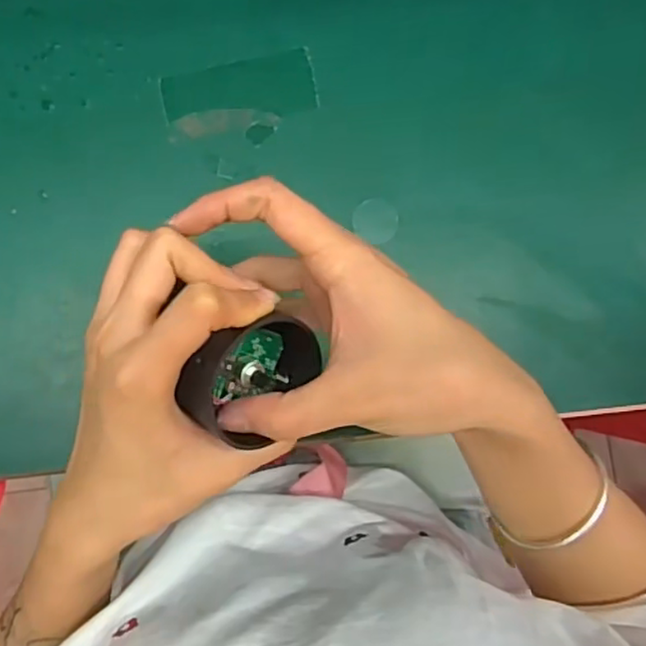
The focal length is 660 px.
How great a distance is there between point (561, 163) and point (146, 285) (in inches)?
12.94

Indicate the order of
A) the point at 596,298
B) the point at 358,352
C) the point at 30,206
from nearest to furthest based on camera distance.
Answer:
1. the point at 358,352
2. the point at 30,206
3. the point at 596,298

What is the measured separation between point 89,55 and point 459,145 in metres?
0.253

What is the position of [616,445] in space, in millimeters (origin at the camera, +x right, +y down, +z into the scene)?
(496, 209, 1263)

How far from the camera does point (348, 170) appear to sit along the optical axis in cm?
43.7

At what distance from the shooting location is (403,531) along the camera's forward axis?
0.415 metres

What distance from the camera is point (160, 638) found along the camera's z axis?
277 mm

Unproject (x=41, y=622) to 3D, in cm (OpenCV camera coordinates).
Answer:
(-13.1, 13.8, 29.3)

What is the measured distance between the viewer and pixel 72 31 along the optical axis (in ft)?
1.343

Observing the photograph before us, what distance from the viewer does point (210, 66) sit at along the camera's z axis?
1.386 feet

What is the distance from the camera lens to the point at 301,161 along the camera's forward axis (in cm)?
43.1

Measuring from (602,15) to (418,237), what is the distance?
0.659 feet

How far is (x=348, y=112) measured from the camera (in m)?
0.439

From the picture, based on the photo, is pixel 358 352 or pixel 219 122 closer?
pixel 358 352

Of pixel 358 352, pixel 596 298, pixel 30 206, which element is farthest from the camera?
pixel 596 298

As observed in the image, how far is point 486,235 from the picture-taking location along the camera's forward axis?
0.452 m

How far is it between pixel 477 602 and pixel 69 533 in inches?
6.61

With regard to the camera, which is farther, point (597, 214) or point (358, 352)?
point (597, 214)

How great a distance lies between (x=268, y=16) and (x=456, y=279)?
0.214 meters

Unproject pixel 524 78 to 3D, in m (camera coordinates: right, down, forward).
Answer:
(0.130, -0.166, 0.462)

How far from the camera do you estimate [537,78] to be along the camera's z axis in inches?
18.24

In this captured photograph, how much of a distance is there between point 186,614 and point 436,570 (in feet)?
0.373
